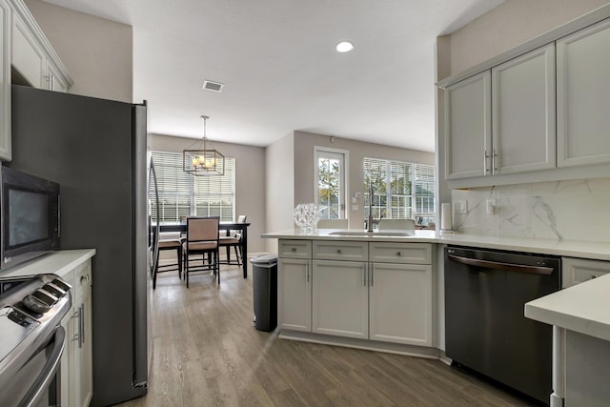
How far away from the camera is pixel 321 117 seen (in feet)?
16.3

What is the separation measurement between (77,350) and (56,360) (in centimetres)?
80

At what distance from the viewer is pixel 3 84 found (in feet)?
4.48

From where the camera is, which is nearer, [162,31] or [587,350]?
[587,350]

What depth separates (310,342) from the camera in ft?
7.84

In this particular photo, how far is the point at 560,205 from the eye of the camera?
1.87 meters

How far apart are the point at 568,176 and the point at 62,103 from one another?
9.32 feet

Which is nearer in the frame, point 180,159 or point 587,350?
point 587,350

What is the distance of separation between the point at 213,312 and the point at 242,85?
2666mm

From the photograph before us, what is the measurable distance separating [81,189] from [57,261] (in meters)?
0.49

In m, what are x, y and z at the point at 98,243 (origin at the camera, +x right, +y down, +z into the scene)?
(-1.16, 0.22, 1.64)

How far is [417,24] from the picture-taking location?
2.45 m

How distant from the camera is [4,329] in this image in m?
0.62

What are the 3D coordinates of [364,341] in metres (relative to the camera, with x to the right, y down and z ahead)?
(0.46, 1.08, 2.28)

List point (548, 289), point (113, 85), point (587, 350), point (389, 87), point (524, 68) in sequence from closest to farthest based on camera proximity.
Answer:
1. point (587, 350)
2. point (548, 289)
3. point (524, 68)
4. point (113, 85)
5. point (389, 87)

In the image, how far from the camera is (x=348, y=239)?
7.48 ft

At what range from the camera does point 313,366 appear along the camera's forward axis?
2.02 meters

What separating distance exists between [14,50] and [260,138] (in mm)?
4844

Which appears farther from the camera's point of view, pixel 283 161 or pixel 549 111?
pixel 283 161

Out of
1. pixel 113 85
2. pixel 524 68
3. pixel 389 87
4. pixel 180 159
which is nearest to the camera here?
pixel 524 68

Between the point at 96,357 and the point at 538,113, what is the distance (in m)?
2.91

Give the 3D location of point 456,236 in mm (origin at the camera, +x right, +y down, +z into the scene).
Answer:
(1108, 245, 2139)

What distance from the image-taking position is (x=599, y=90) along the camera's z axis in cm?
153
